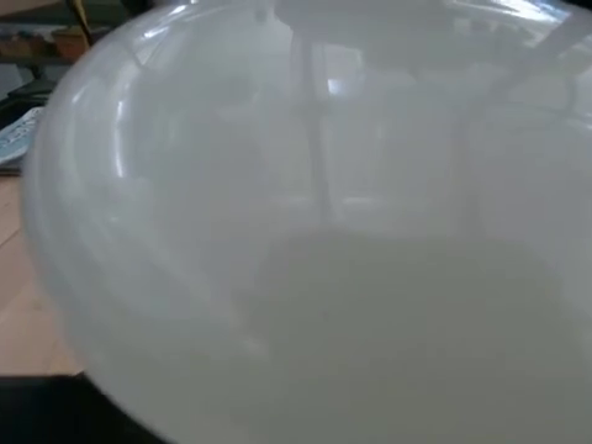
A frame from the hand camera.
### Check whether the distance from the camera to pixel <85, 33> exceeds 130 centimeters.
No

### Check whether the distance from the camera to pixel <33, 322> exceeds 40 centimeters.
No

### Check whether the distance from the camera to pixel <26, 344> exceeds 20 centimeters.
Yes

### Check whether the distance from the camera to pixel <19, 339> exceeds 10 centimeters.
Yes

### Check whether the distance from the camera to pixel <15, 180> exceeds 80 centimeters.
No

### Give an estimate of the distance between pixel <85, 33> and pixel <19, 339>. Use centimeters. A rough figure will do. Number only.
73

